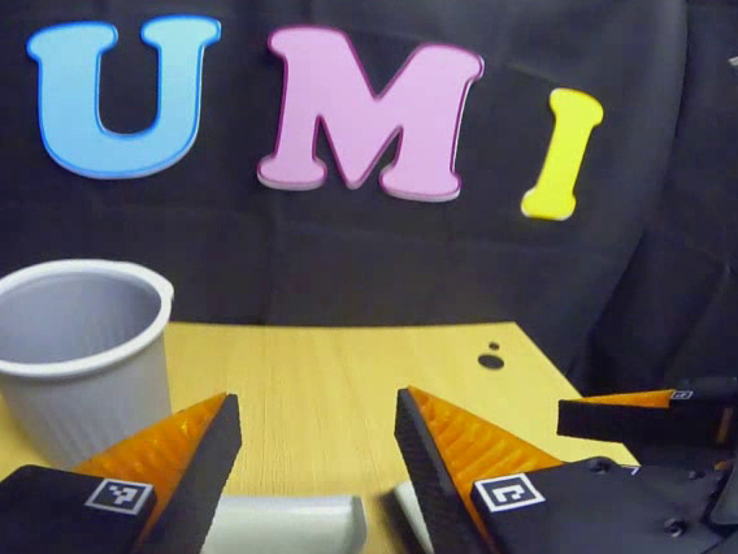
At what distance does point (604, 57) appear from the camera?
24.66 inches

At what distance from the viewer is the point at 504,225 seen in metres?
0.796

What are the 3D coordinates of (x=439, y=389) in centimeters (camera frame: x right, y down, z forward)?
(12.4, 21.6, 67.7)

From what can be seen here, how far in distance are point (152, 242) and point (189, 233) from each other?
0.237ft

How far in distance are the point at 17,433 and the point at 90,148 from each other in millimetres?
526

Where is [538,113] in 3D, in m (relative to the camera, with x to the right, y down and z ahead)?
(0.329, -0.335, 0.679)

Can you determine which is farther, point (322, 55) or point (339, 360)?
point (339, 360)

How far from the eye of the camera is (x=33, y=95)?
0.453 meters

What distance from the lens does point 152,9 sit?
0.447m

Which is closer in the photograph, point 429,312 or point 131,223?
point 131,223

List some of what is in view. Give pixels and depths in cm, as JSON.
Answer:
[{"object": "smooth grey plastic dustpan", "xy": [285, 533], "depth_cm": 37.9}, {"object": "tabletop", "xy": [311, 366], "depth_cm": 69.5}]

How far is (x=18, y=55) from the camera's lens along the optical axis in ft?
1.314

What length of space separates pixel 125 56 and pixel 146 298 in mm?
442

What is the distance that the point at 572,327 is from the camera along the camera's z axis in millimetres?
988

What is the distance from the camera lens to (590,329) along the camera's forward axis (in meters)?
1.012

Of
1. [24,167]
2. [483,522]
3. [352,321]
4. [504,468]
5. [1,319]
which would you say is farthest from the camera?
[352,321]

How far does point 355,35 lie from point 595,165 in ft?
1.862

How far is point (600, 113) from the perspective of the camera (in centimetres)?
70.0
